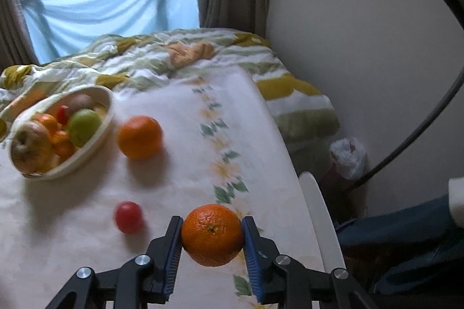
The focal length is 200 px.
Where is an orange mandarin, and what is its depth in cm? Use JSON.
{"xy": [212, 234], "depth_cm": 9.4}
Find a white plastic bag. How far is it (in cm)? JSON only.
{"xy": [348, 156], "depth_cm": 57.6}
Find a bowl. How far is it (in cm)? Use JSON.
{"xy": [79, 157], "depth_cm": 20.7}
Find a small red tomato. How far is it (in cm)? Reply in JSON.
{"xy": [128, 217], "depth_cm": 17.9}
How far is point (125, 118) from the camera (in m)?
0.289
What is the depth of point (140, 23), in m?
1.074
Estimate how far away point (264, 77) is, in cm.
66.4
